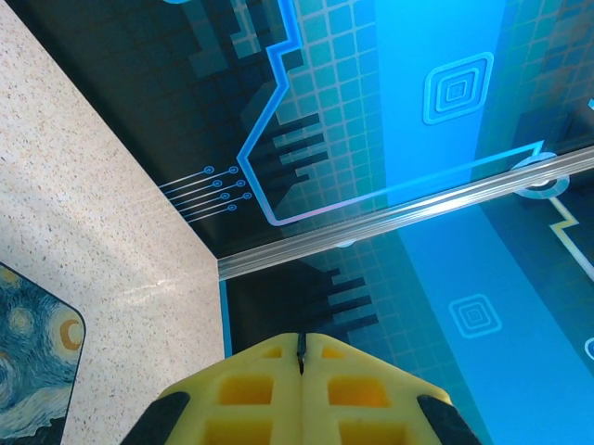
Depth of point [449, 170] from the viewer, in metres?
0.773 m
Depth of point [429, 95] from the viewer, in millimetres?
615 mm
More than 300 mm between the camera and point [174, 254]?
yes
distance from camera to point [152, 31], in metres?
0.450 m
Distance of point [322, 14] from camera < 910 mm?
yes
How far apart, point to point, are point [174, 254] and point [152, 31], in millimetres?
329 mm
